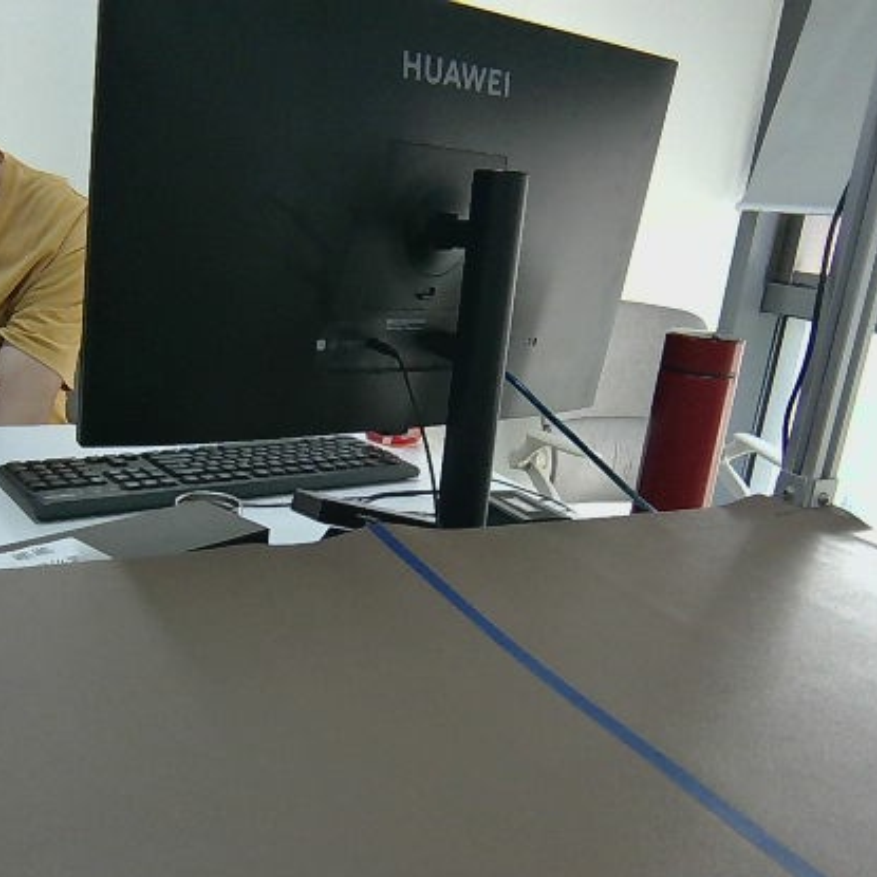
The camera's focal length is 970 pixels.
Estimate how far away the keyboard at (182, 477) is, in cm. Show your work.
Actual size: about 42.6 cm
Opposite edges: (6, 493), (402, 459)
Apparent size = sqrt((402 - 6)^2 + (493 - 459)^2) = 397 px
Distance = focal length * actual size / apparent size = 970 * 42.6 / 397 = 104.1 cm
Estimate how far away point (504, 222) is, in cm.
67.6
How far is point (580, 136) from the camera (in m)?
0.777
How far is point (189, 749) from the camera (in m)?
0.392
